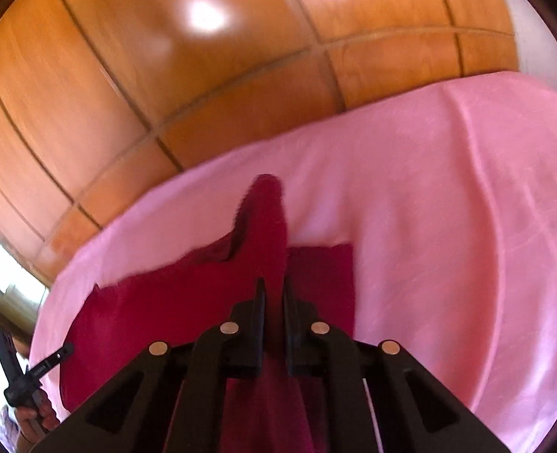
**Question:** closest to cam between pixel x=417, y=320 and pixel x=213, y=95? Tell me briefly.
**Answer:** I'd say pixel x=417, y=320.

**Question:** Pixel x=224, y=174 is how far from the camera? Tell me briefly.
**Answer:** About 40.2 centimetres from the camera.

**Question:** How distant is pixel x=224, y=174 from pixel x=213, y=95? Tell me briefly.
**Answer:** Straight line: 16.5 centimetres.

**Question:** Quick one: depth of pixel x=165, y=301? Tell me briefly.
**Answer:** About 21.6 centimetres.

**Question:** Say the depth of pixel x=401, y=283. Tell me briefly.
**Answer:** I'd estimate 15.9 centimetres.

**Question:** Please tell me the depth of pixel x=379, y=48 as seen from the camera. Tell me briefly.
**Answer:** Its depth is about 33.0 centimetres.

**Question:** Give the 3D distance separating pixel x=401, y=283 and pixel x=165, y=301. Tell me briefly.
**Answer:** It's about 22.7 centimetres.

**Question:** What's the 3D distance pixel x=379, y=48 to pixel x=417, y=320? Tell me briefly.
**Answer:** It's about 48.4 centimetres.

